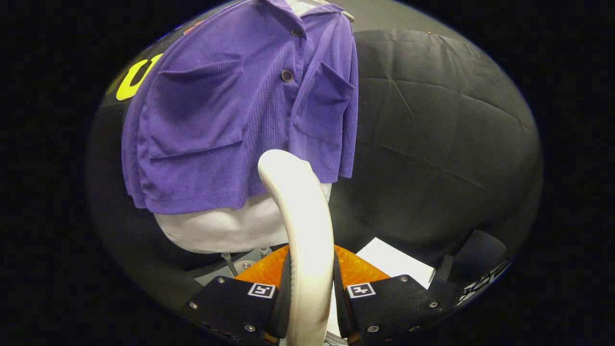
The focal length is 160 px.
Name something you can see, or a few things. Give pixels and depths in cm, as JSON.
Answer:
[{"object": "white undergarment", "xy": [226, 228], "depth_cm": 16.4}, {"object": "cream-white garment steamer", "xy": [300, 226], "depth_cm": 10.7}]

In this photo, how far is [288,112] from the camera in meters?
0.16

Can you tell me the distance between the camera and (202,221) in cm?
14.5

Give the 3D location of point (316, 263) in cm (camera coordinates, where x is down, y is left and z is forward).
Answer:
(6.6, -0.3, 9.4)

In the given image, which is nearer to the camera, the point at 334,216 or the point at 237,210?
the point at 237,210

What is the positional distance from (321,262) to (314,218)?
0.121ft

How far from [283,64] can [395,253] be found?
749mm

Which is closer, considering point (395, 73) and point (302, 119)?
point (302, 119)

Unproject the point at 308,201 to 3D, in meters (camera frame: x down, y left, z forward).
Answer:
(0.018, 0.003, 0.114)

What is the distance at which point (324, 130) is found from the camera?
21.0 cm

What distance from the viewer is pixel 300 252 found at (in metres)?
0.10

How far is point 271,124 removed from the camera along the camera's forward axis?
0.16m

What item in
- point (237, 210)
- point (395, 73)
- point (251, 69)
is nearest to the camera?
point (251, 69)

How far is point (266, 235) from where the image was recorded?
8.35 inches

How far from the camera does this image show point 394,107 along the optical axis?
1.675 feet

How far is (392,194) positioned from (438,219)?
0.826 feet

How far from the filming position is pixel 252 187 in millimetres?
169

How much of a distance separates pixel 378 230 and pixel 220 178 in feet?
2.43
